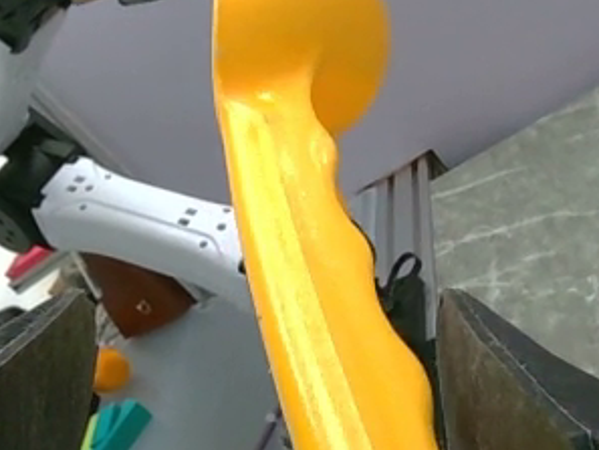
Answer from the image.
Which sits closer to the camera, point x=511, y=166 or point x=357, y=267, in this frame?
point x=357, y=267
Which sits closer to the camera, point x=529, y=61 or point x=353, y=41, in this frame?
point x=353, y=41
Which sits closer to the camera, point x=495, y=404 or point x=555, y=162, in this frame?
point x=495, y=404
Need depth of point x=446, y=13 from the camera. Give it in cm. No need to be exact.
75
Give me the direct distance from point x=555, y=162 to point x=529, y=61. Give it in cm. No need to be exact.
13
